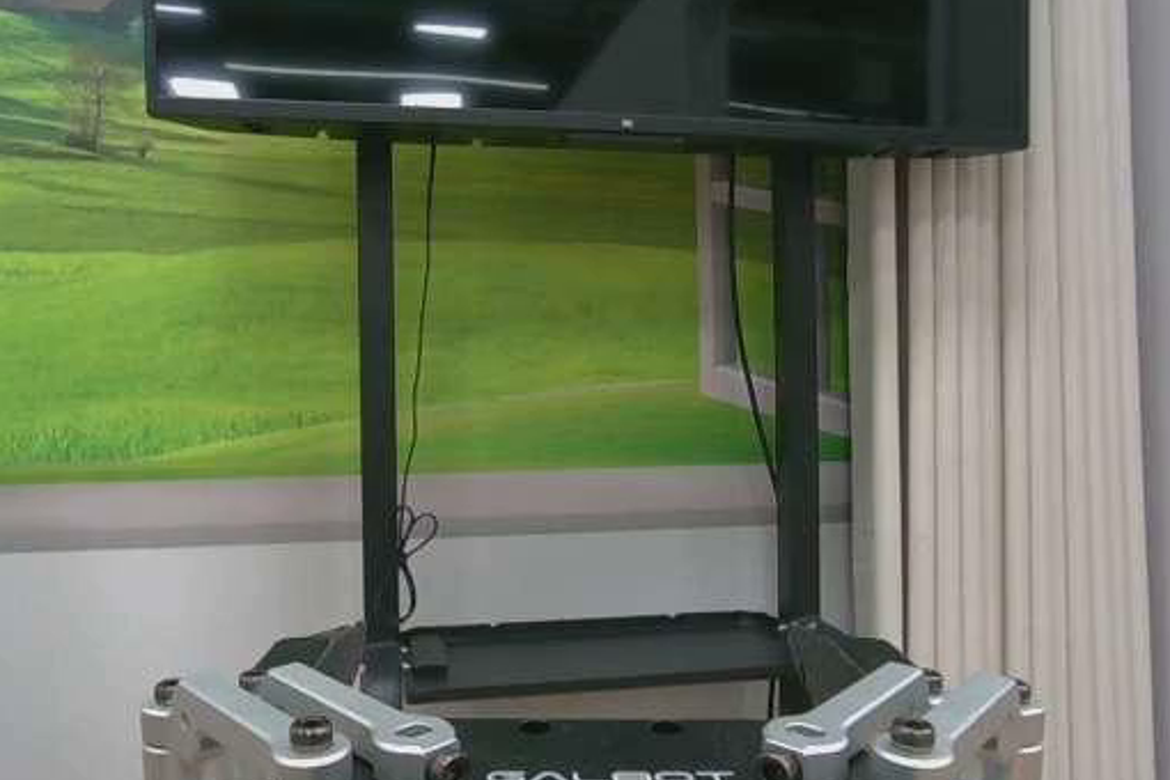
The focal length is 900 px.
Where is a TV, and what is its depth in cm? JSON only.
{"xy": [700, 14], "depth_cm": 94.6}
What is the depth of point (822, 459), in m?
1.23
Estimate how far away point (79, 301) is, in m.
1.10
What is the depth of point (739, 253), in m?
1.21
